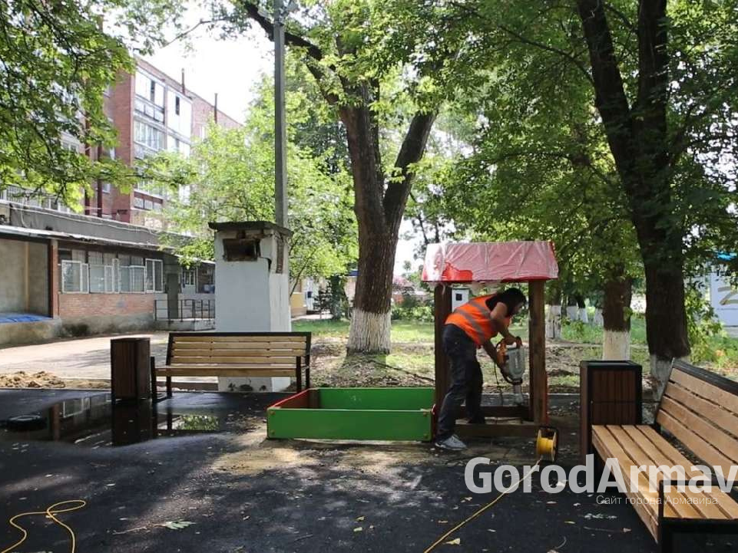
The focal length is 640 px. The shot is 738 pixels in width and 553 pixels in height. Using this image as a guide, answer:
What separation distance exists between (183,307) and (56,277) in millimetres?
9536

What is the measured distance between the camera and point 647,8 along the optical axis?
6947mm

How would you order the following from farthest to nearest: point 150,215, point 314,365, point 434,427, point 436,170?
point 150,215 → point 314,365 → point 436,170 → point 434,427

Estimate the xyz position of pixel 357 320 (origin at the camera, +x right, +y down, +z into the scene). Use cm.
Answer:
(-25, 99, 1428)

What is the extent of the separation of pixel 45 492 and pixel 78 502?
45 centimetres

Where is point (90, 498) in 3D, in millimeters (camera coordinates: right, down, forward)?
(-2101, 1680, 4918)

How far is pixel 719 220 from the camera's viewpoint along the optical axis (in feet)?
20.8

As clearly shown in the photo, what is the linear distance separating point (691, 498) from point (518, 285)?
23.9ft

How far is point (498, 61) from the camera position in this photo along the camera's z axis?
28.4 feet

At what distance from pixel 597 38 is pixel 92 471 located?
6936 millimetres

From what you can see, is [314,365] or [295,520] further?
[314,365]

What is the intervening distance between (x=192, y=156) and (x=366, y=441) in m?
19.4

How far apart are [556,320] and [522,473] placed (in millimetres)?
17181

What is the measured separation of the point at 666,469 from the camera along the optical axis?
3.75 m

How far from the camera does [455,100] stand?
9929mm

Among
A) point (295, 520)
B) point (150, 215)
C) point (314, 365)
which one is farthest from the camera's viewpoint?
point (150, 215)

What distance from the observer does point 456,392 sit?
6.06 m

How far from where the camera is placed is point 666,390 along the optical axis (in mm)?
4974

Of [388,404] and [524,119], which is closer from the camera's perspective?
[388,404]

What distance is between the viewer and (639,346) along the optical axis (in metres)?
18.3

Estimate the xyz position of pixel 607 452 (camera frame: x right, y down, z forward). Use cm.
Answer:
(165, 121, 440)

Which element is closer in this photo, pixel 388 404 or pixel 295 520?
pixel 295 520

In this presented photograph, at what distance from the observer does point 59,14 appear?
10.1 metres
